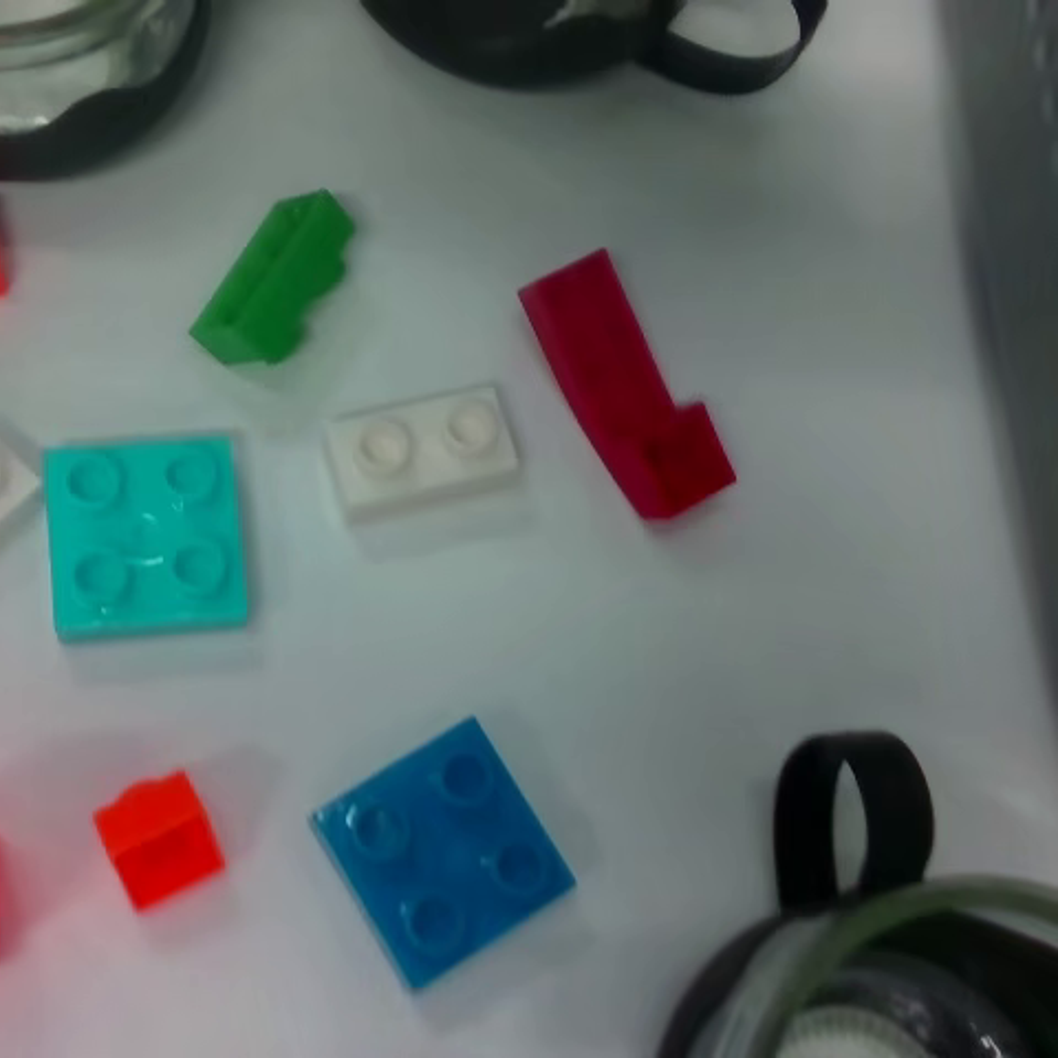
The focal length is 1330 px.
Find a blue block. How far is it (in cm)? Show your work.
Pixel: (437, 843)
Opposite edges: (390, 768), (495, 938)
Span in the image = √((495 − 390)² + (938 − 768)²) = 200 px
Physical span ≈ 3.1 cm
Depth = focal length × physical span / span in the image = 1330 × 3.1 / 200 = 20.6 cm
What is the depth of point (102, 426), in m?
0.236
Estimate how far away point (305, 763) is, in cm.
22.3
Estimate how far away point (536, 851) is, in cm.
21.4
